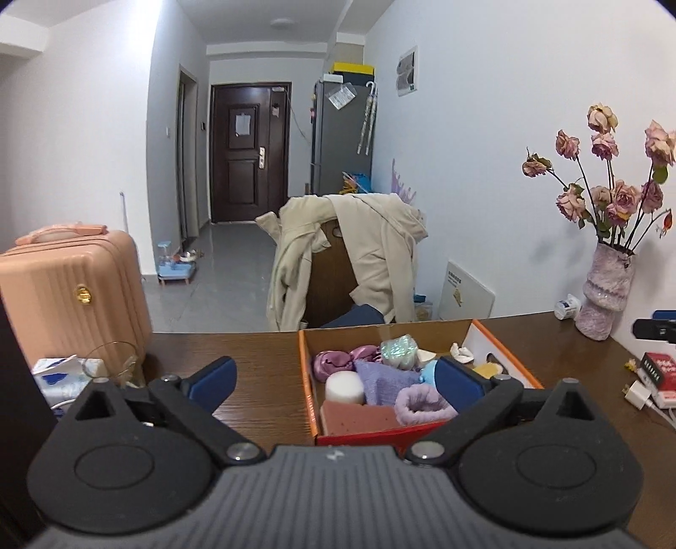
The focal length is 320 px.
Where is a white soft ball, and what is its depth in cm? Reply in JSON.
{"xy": [343, 386], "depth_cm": 42.8}
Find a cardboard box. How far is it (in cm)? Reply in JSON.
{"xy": [435, 336], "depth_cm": 55.0}
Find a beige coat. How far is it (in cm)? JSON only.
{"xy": [381, 229], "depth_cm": 108.2}
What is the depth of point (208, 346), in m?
0.55
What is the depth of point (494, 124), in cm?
106.7
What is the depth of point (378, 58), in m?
2.36
